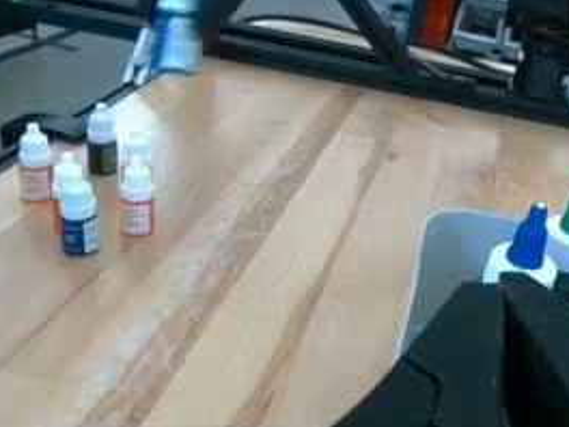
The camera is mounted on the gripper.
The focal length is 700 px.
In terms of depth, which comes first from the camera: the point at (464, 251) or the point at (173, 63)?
The point at (173, 63).

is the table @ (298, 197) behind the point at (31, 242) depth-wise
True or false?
True.

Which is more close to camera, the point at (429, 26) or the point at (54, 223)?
The point at (54, 223).

